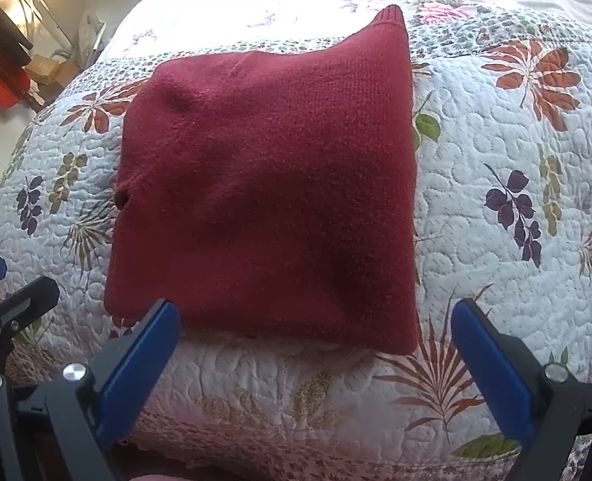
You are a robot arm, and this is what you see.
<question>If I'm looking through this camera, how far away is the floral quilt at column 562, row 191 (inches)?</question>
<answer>~11 in</answer>
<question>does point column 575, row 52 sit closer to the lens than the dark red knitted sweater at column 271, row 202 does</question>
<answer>No</answer>
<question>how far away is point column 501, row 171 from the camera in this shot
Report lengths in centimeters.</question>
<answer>~25 cm</answer>
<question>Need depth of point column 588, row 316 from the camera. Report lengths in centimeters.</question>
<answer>~24 cm</answer>
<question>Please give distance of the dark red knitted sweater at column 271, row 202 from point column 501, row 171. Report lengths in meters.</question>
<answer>~0.20 m</answer>
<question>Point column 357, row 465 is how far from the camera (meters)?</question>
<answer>~0.24 m</answer>
